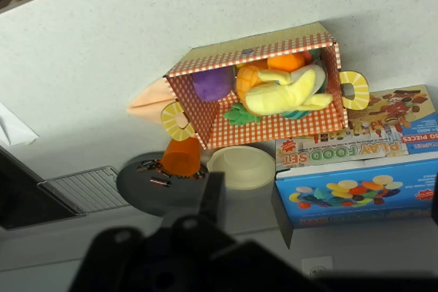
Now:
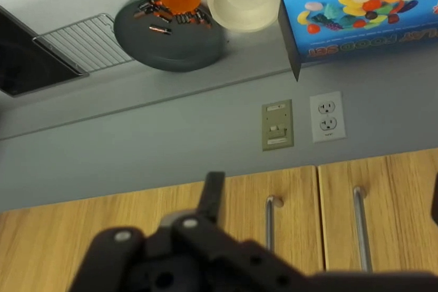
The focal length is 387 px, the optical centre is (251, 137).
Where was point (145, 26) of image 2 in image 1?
[146, 178]
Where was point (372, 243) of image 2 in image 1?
out of view
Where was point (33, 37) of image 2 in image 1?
[38, 182]
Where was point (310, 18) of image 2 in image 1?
[301, 198]
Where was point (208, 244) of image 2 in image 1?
on the gripper
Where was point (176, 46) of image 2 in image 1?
[174, 196]
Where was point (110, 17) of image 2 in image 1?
[115, 170]
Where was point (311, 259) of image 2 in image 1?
out of view
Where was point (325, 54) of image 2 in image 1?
[316, 222]
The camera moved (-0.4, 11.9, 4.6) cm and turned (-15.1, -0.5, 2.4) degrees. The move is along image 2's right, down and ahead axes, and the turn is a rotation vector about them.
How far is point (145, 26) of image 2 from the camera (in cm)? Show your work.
In image 1: (146, 178)
Lens distortion: small
Without the rotation = (146, 178) rotated by (15.1, 0.5, -2.4) degrees = (149, 80)
Disparity in y = 80 - 26 = 54 px
Pixels from centre = 80 - 137 = -57 px
Depth = (focal length × move down - pixels from centre × move ahead) / disparity = (387 × 11.9 - (-57) × 4.6) / 54 = (4605.3 - (-262.2)) / 54 = 4867.5 / 54 = 90.1 cm
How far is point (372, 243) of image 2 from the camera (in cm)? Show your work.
In image 1: out of view, so can't triangulate
Depth ≈ 32.5 cm
